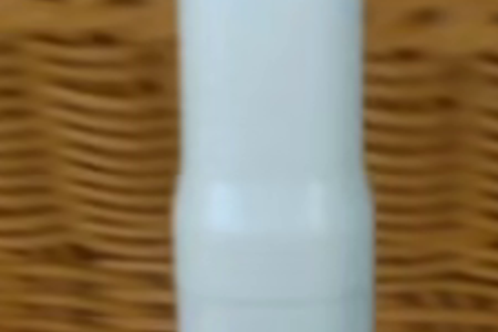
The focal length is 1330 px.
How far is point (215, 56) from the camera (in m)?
0.094
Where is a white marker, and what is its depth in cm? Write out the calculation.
Position in the image: (271, 195)
Endpoints: (175, 235), (372, 235)
Apparent size = 372 - 175 = 197 px
Actual size: about 1.5 cm
Depth = focal length * actual size / apparent size = 1330 * 1.5 / 197 = 10.1 cm
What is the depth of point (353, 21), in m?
0.096
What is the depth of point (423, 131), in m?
0.234
